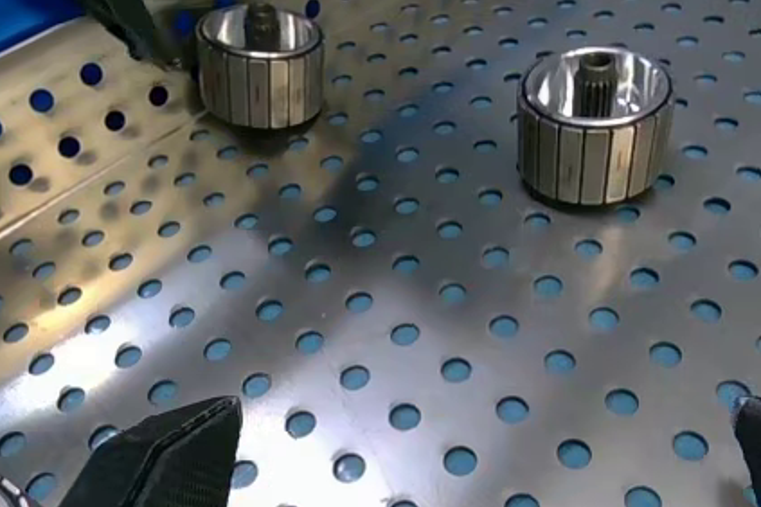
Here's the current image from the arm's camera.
**Question:** So how far away from us is the metal roller at pixel [594, 106] in this picture (millimeters)? Number only.
**Answer:** 164

**Question:** Teleop here, how wide is the metal roller at pixel [594, 106] so I can set the jaws (millimeters)? Number only.
**Answer:** 34

